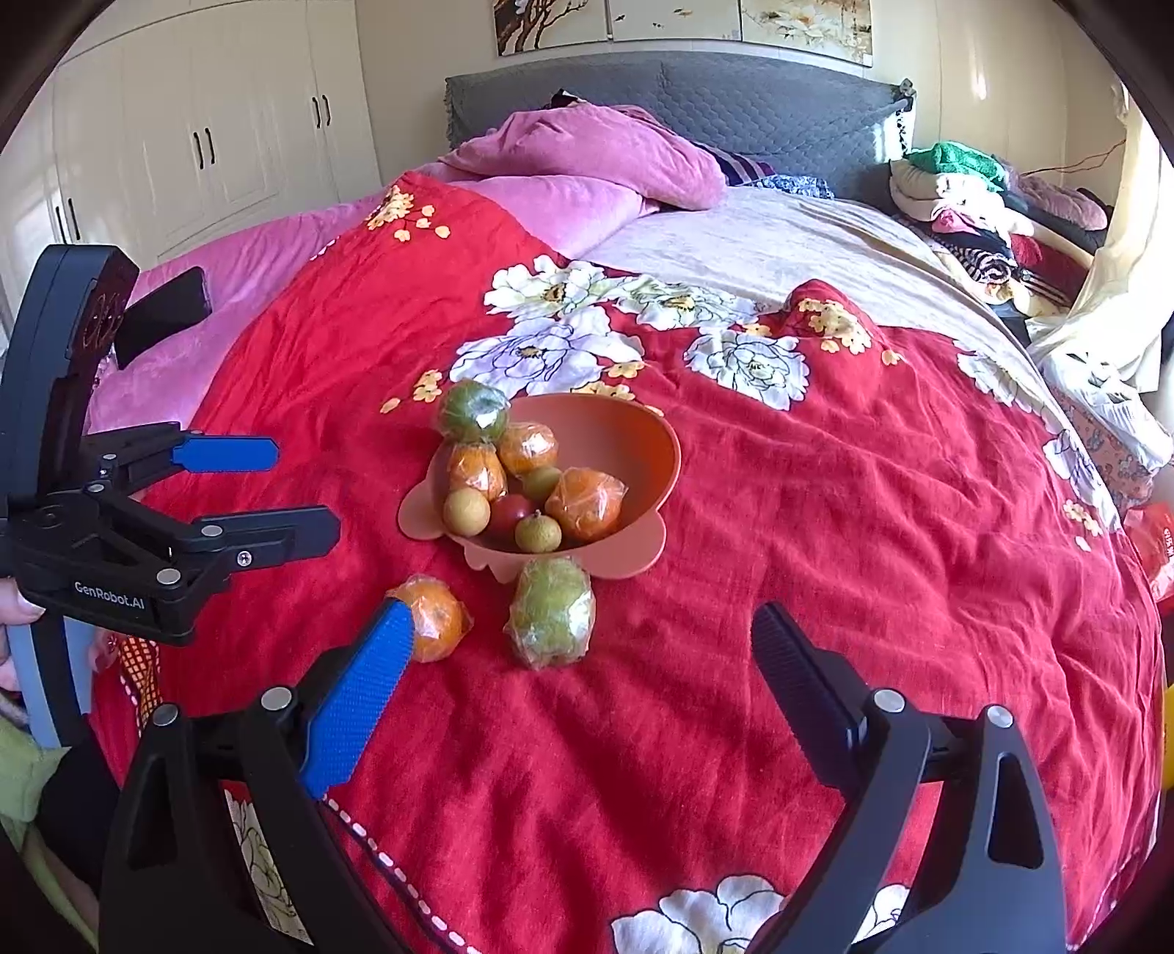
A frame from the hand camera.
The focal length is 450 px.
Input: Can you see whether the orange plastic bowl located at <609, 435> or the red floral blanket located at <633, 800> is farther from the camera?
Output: Farther: the orange plastic bowl
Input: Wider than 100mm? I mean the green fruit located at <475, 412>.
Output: nope
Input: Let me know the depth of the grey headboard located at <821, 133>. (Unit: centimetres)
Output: Close to 117.2cm.
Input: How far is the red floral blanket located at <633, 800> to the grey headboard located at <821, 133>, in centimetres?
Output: Estimated: 204.0cm.
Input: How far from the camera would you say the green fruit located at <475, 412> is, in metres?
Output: It's roughly 0.253m from the lens.
